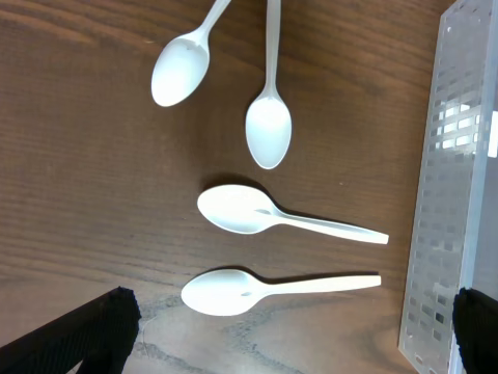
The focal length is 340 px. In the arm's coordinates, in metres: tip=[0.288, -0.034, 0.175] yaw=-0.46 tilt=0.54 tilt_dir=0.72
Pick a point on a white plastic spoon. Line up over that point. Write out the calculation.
White plastic spoon: pixel (182, 63)
Going straight down, the gripper lands at: (239, 236)
Offset right in the image ≈ -0.047 m
Offset up in the image ≈ 0.135 m
Image right, in the arm's axes = (cos(yaw), sin(yaw)) = (cos(-0.46), sin(-0.46)) = (0.896, -0.444)
Image up, in the arm's axes = (-sin(yaw), cos(yaw)) = (0.444, 0.896)
Move = offset right × image right + offset up × image up = -0.047 × (0.896, -0.444) + 0.135 × (0.444, 0.896) = (0.018, 0.142) m
New position = tip + move = (0.288, -0.034) + (0.018, 0.142) = (0.306, 0.108) m
Distance to move = √(0.018² + 0.142²) = 0.143 m
Lined up before moving (within 0.02 m)? 0.143 ≥ 0.02, so no
